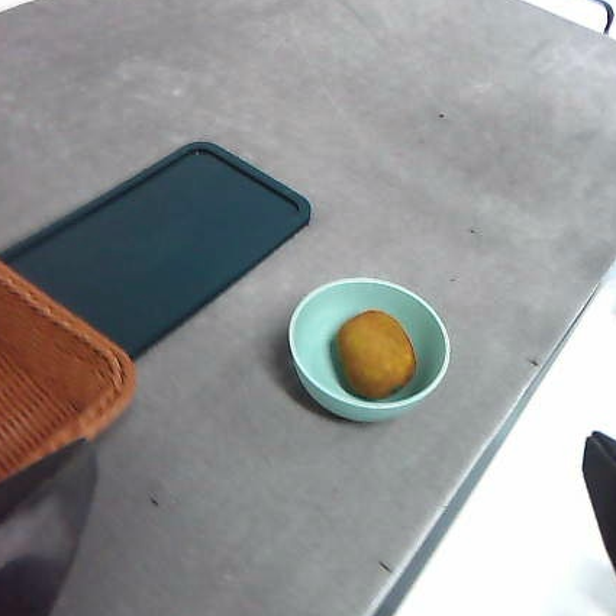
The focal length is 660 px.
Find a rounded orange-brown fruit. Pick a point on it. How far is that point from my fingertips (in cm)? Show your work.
Where the fingertips would meet: pixel (347, 452), depth ≈ 12.3 cm
Rounded orange-brown fruit: pixel (376, 345), depth ≈ 49.7 cm
Ahead = object depth − fingertip depth = 49.7 − 12.3 = 37.4 cm
Right of the fingertips ≈ 2.4 cm
Down from the fingertips ≈ 0.9 cm
Distance = √(ahead² + right² + down²) = √(37.4² + 2.4² + 0.9²) = 37.5 cm
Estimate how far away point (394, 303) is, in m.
0.532
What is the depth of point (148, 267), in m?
0.574
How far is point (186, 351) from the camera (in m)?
0.525
